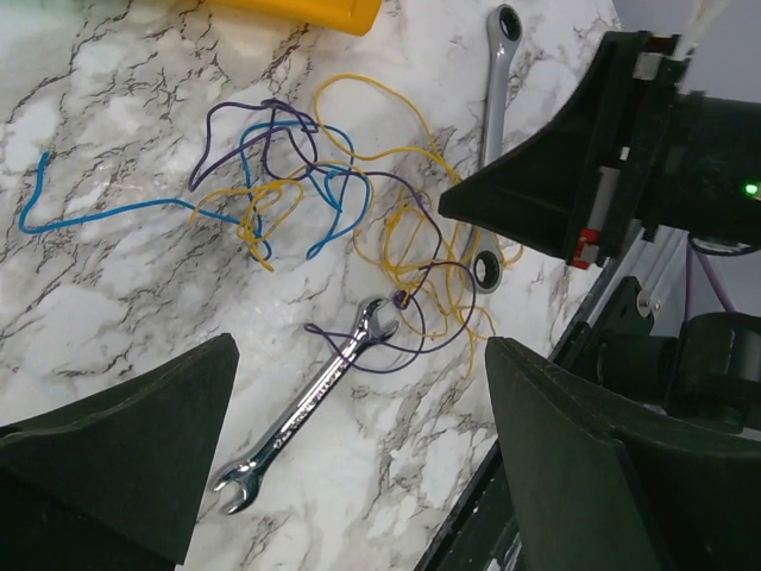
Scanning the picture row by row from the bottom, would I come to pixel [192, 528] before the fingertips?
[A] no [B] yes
[B] yes
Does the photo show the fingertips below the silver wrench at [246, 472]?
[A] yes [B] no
[B] no
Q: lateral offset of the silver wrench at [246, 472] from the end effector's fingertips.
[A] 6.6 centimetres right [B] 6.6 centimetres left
[B] 6.6 centimetres left
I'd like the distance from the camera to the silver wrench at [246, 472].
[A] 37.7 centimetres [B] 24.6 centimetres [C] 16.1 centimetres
[B] 24.6 centimetres
